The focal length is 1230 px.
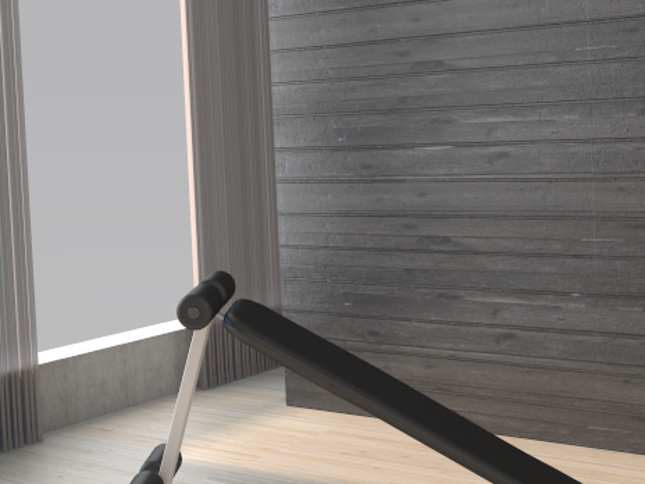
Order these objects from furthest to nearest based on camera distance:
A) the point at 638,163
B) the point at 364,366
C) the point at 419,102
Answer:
the point at 419,102
the point at 638,163
the point at 364,366

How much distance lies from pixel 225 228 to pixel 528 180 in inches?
60.3

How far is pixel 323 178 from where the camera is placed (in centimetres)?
469

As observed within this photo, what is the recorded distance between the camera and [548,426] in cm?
429

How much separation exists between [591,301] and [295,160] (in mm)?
1245

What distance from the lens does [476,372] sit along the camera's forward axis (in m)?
4.42

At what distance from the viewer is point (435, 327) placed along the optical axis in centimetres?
449

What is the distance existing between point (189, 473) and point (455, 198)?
4.35 ft

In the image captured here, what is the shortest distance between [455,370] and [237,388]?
114 cm

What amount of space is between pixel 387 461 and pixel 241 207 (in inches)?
64.3

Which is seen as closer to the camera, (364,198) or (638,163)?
(638,163)

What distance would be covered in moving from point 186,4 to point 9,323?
5.19 feet

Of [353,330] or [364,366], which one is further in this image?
[353,330]

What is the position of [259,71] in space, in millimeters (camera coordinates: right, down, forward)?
(-281, -758, 5472)

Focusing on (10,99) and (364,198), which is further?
(364,198)

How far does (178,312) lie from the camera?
109 inches

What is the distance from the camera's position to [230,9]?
5.29m

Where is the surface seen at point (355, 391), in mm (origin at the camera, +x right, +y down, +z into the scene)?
(70, 333, 2801)

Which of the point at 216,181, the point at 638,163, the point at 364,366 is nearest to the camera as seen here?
the point at 364,366

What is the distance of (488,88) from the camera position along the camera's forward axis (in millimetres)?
4276

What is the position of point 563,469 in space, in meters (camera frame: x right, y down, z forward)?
(0.74, 0.70, 3.98)

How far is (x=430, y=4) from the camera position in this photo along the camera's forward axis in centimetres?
436

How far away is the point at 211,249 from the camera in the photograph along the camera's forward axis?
5.22 meters
